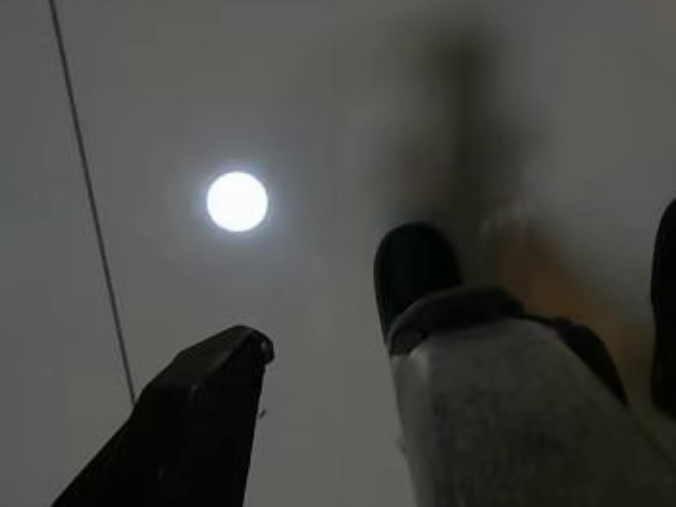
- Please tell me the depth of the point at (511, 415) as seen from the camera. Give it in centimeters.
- Roughly 19.5 cm from the viewpoint.
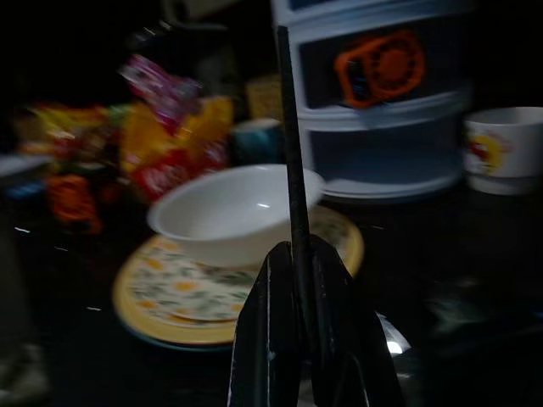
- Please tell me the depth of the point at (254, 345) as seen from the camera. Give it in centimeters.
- Roughly 6.7 cm from the viewpoint.
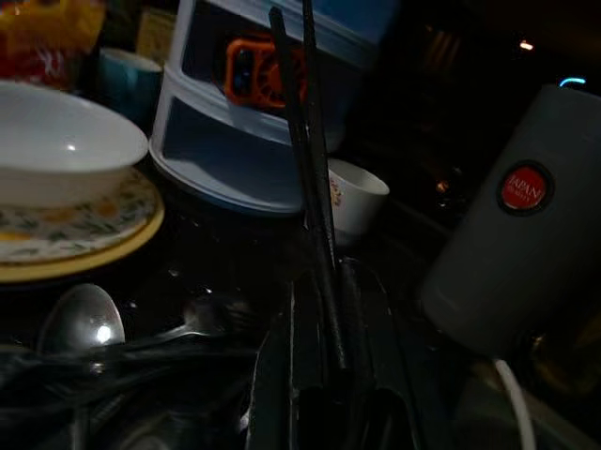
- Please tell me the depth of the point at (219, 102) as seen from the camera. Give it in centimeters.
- Roughly 37.1 cm from the viewpoint.
